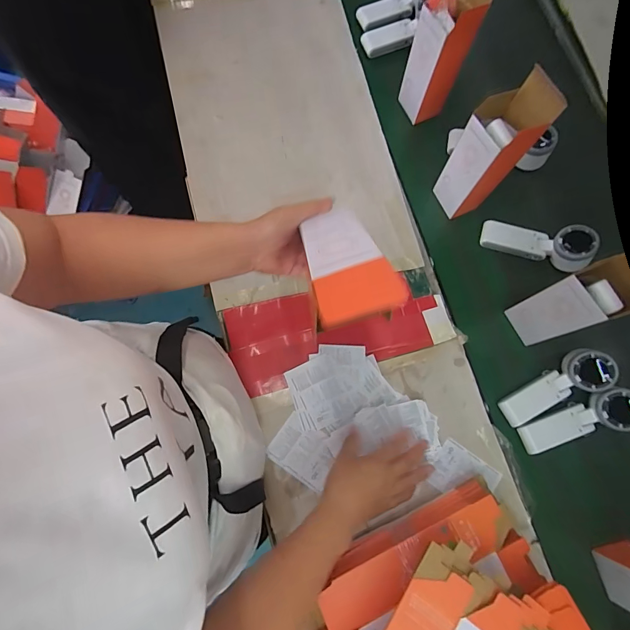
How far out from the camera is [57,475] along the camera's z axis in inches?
6.98

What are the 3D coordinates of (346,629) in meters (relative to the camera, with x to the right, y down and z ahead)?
(0.034, 0.337, 0.408)

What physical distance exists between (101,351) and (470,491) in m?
0.45

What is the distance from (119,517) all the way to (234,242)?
10.16 inches

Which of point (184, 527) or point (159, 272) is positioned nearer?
point (184, 527)

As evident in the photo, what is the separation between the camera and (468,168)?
0.56 meters

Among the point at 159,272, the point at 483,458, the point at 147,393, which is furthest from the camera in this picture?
the point at 483,458

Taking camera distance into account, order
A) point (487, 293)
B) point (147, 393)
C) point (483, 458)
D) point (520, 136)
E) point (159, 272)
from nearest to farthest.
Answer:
point (147, 393) < point (159, 272) < point (520, 136) < point (483, 458) < point (487, 293)

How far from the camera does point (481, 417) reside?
55.6 centimetres

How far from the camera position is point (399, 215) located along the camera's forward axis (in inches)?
24.48

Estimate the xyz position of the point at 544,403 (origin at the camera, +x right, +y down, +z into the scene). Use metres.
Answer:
(0.334, 0.129, 0.556)

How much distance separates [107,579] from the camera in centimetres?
18.0

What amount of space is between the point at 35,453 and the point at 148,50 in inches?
33.20

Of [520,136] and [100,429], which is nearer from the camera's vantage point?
[100,429]

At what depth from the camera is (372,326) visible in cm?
58.2

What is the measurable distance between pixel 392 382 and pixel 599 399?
11.30 inches

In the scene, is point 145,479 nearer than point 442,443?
Yes

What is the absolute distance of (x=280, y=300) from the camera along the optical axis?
0.60 meters

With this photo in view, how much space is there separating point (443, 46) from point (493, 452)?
583 millimetres

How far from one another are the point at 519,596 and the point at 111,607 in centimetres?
37.4

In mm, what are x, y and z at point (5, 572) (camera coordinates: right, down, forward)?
(-124, 104, 153)

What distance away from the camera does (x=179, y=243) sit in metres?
0.36

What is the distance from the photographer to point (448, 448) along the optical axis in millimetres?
543
